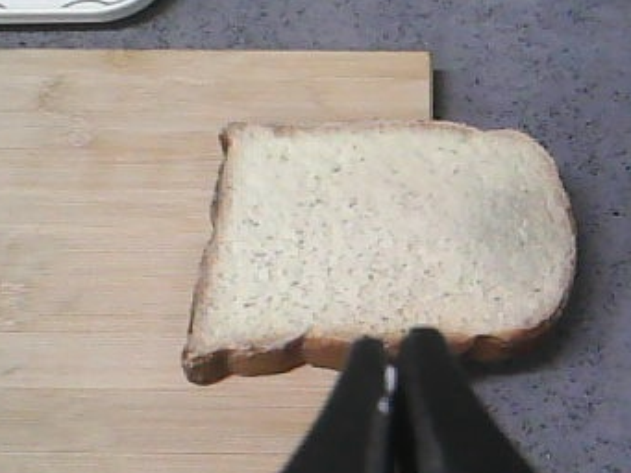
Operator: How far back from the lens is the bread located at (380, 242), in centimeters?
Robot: Roughly 33.8 cm.
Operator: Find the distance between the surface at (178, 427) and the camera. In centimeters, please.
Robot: Roughly 32.2 cm.
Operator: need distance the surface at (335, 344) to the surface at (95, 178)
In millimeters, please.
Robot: Roughly 138 mm.
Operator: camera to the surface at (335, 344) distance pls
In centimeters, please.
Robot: Roughly 31.8 cm.
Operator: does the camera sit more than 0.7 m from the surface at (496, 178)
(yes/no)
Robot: No.
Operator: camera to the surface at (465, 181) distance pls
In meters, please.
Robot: Roughly 0.351 m.
